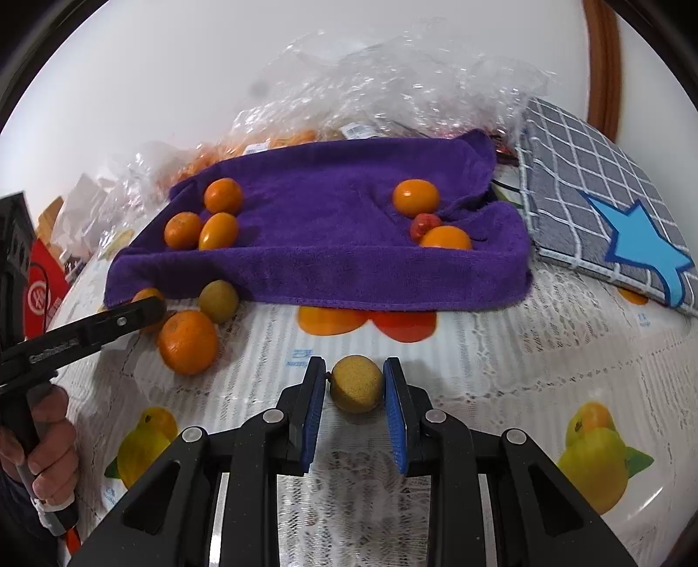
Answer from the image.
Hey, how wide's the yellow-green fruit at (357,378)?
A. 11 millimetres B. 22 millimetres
B.
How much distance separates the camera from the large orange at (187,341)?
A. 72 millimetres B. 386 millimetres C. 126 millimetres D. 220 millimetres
C.
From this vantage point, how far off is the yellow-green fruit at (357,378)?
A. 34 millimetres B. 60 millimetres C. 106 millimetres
C.
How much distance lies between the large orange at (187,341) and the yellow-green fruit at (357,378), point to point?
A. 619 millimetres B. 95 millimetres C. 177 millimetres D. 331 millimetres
B.
